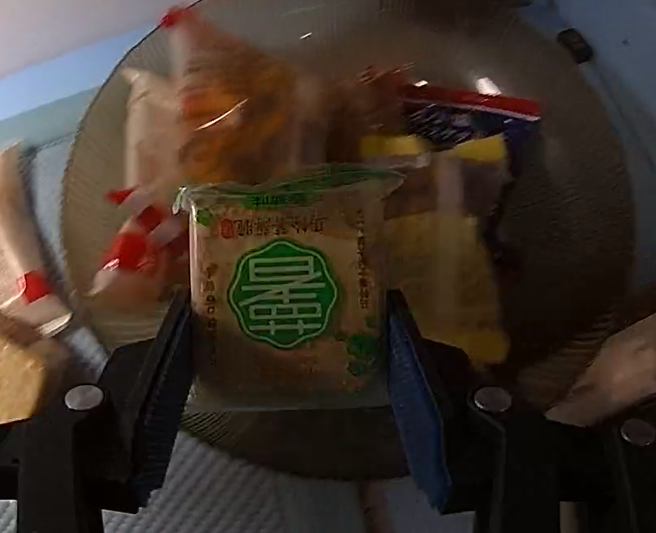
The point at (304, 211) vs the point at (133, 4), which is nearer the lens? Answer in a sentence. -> Of the point at (304, 211) and the point at (133, 4), the camera is closer to the point at (304, 211).
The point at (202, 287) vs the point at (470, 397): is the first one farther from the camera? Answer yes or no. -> yes
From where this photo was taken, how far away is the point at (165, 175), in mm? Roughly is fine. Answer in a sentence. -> The depth at the point at (165, 175) is 166 millimetres.
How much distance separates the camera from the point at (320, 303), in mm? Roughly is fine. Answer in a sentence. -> Measured from the camera, the point at (320, 303) is 110 millimetres away.
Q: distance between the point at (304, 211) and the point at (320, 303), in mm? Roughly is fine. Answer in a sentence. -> The actual distance between the point at (304, 211) and the point at (320, 303) is close to 20 millimetres.
